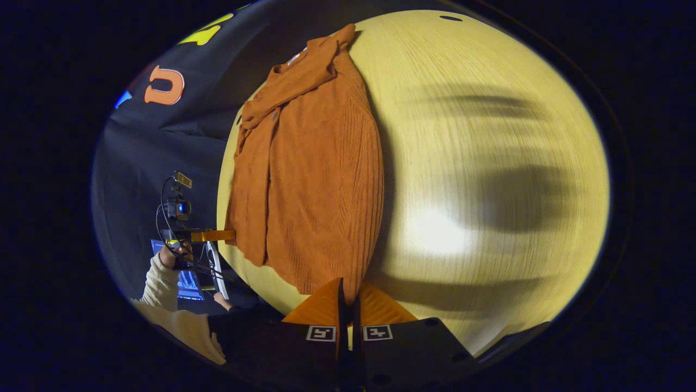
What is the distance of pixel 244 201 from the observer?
33.4cm

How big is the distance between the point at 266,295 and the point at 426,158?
34.4cm

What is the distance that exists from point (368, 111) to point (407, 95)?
1.86 inches

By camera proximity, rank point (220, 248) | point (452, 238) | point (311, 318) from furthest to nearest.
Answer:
1. point (220, 248)
2. point (452, 238)
3. point (311, 318)

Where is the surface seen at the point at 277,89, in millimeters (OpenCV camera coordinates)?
(-158, -277, 288)

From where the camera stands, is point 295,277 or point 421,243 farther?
point 295,277

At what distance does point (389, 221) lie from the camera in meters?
0.138

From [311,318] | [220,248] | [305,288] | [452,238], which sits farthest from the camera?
[220,248]

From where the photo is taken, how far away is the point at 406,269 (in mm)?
123

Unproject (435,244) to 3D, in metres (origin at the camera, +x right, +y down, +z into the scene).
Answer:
(0.063, 0.036, 0.112)

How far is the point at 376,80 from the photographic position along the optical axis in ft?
0.529

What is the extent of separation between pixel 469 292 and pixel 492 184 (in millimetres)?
89

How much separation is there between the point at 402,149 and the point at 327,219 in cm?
9.8

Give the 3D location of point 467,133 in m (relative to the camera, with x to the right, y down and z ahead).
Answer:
(0.091, -0.058, 0.103)

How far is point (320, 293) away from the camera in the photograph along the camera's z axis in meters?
0.107

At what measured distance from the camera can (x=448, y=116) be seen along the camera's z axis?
0.112m

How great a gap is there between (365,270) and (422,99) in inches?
6.83

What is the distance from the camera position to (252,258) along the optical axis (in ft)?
0.883

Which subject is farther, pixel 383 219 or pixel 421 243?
pixel 383 219

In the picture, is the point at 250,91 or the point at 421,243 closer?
the point at 421,243

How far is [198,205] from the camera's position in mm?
903

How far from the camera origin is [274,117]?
27.2 cm

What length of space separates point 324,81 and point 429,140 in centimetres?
19.2
